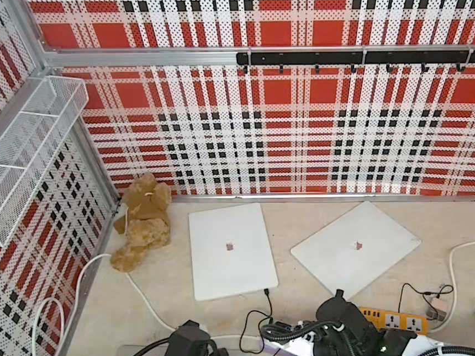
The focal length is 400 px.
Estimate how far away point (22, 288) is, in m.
0.863
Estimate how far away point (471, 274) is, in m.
1.060
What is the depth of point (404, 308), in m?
0.994
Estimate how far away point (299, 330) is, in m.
0.765
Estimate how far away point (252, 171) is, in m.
1.232
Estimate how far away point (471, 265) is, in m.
1.079
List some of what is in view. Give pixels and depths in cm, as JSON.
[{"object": "brown teddy bear", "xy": [145, 223], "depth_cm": 97.1}, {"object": "black hook rail", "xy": [354, 58], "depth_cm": 89.6}]
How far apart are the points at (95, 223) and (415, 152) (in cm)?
96.4
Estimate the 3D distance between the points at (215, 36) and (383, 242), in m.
0.665
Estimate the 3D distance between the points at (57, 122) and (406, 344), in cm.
76.4
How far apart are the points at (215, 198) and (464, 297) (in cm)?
78.4
